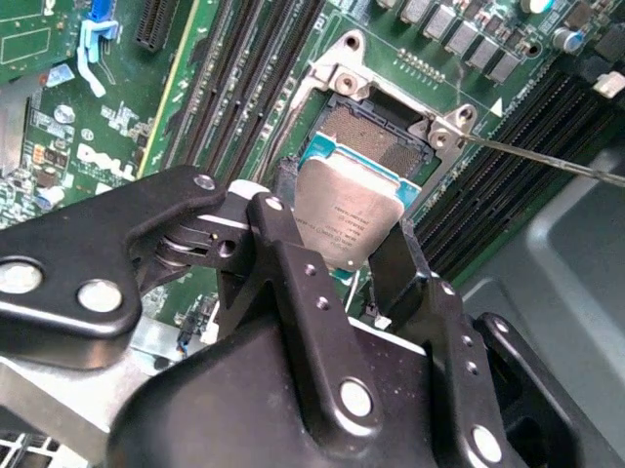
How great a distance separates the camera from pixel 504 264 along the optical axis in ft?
0.64

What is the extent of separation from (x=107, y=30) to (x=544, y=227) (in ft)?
0.68

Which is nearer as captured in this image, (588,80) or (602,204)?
(588,80)

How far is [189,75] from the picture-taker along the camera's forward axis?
0.14m

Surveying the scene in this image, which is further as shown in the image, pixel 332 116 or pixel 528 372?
pixel 332 116

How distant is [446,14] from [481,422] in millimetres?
129

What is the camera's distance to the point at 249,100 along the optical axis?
15.6 cm

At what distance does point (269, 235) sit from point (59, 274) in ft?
0.15

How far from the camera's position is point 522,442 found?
0.308 ft

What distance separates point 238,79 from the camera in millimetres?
152

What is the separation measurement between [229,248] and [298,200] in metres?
0.04

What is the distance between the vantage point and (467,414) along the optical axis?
0.07m

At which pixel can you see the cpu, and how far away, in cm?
[343, 210], 14.6 cm

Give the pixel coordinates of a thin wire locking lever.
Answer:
(548,161)

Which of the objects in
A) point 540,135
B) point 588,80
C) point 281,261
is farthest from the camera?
point 540,135

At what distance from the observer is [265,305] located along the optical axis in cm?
8.8

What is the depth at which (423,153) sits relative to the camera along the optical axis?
168 mm

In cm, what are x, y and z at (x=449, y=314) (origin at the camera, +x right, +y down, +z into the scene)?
(3.7, 2.2, 10.3)

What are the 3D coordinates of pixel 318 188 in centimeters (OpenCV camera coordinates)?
(0.3, -1.6, 14.1)
